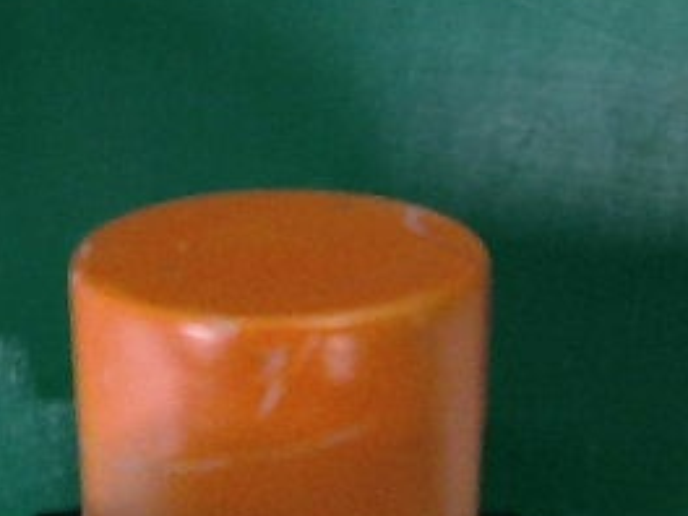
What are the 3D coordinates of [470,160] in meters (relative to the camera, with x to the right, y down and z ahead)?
(0.019, -0.015, 0.189)

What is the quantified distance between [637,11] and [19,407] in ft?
0.37

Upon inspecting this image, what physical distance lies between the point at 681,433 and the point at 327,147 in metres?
0.08

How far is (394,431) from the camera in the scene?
0.13 m

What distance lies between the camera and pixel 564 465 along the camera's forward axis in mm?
208

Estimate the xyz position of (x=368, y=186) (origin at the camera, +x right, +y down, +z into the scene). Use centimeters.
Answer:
(0.4, -1.1, 18.8)

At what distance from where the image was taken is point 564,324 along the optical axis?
7.87 inches

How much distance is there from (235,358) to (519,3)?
0.284ft

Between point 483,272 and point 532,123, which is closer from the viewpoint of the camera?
point 483,272

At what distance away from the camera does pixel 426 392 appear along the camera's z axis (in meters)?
0.13

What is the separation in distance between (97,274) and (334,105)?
63mm

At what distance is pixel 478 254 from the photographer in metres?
0.14

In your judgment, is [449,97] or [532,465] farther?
[532,465]

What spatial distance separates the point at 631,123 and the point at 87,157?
8.4cm

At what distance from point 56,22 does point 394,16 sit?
0.166 ft

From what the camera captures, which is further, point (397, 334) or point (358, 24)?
point (358, 24)

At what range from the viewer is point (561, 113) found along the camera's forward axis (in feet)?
0.62

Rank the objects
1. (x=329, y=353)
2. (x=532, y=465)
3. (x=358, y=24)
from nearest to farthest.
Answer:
1. (x=329, y=353)
2. (x=358, y=24)
3. (x=532, y=465)

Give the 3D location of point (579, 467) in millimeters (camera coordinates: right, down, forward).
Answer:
(38, 34, 209)

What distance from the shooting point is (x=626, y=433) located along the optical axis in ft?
0.68

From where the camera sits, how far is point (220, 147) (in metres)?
0.18

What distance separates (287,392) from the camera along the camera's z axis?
0.12 metres

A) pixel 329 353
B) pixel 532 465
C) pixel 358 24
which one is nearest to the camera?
pixel 329 353
